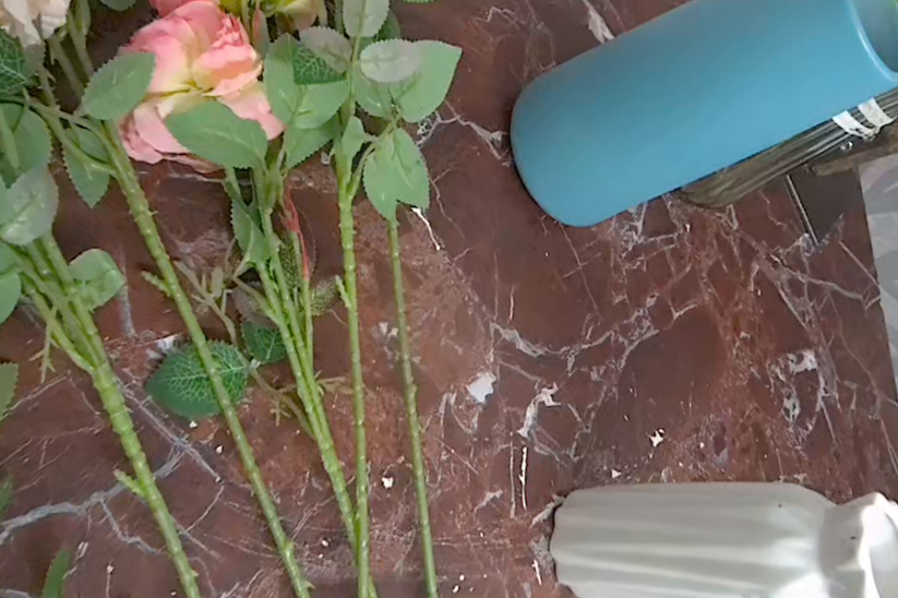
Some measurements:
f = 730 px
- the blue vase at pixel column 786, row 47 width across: 8.3 cm
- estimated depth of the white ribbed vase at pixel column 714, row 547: 34.4 cm
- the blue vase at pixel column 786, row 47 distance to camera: 34.6 cm
